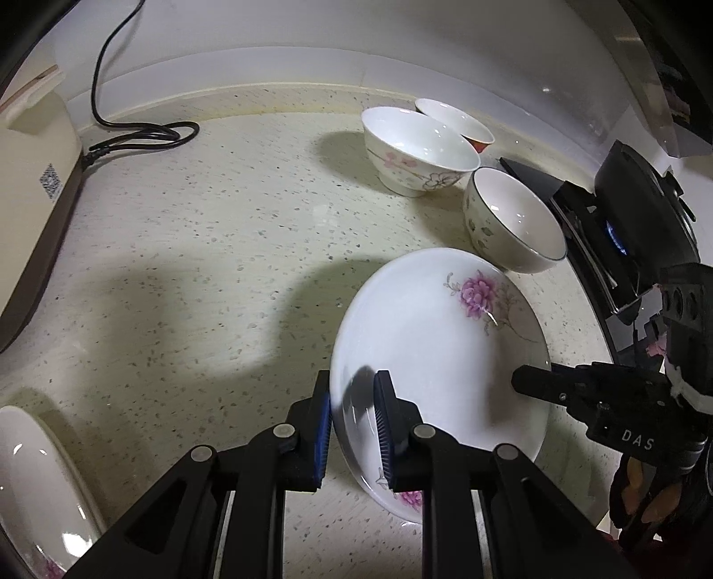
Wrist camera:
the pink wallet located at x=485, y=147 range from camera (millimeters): pink wallet not visible
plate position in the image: x=439, y=356
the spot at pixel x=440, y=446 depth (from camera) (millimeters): 71
